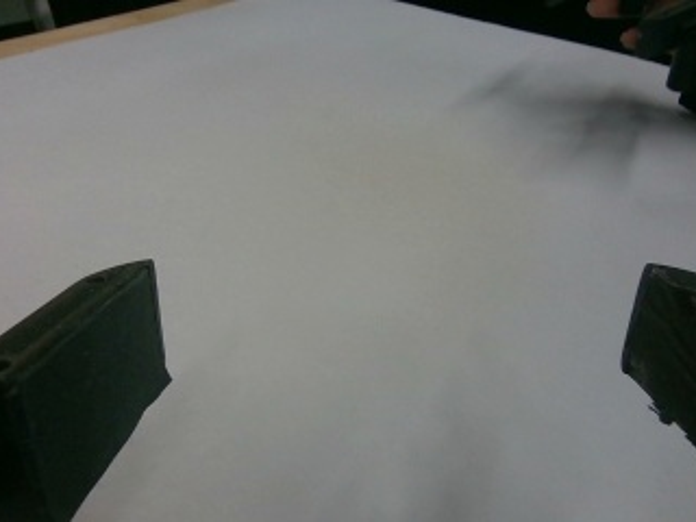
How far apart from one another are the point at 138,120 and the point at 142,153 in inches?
1.71

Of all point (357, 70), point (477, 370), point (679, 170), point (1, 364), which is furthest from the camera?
point (357, 70)

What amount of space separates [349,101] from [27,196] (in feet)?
0.735

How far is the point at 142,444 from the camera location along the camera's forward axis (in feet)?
0.505

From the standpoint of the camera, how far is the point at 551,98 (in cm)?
40.1

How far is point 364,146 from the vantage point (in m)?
0.314

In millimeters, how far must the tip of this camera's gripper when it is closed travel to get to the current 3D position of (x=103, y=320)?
62

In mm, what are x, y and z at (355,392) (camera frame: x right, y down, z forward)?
(3, 49, 176)

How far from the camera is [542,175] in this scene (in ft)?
1.005

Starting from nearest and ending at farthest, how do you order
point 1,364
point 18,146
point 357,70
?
point 1,364 < point 18,146 < point 357,70

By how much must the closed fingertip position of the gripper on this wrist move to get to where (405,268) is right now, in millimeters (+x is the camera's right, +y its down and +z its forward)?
(18, -4, 115)

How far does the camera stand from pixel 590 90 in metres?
0.426

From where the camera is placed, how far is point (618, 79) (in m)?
0.454

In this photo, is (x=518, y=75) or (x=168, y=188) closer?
(x=168, y=188)

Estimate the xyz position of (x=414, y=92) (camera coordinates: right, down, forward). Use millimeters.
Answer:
(54, -138, 388)

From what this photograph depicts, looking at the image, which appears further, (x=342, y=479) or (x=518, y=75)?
(x=518, y=75)

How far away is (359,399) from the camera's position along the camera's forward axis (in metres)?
0.174

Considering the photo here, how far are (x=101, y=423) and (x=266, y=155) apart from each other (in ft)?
0.788

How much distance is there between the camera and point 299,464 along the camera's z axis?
15.4 cm

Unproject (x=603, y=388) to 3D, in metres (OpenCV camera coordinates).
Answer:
(0.102, 0.051, 0.187)

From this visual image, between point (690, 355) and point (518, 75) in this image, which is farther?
point (518, 75)

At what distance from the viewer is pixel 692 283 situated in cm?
7.7

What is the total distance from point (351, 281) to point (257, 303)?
44mm

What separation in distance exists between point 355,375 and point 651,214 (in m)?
0.218

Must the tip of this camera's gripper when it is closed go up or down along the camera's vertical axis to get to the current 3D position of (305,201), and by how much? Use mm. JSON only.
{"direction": "up", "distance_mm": 41}

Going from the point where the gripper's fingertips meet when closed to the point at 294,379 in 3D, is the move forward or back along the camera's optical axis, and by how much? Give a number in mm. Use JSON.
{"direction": "forward", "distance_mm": 64}

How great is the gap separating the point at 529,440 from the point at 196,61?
37.6 centimetres
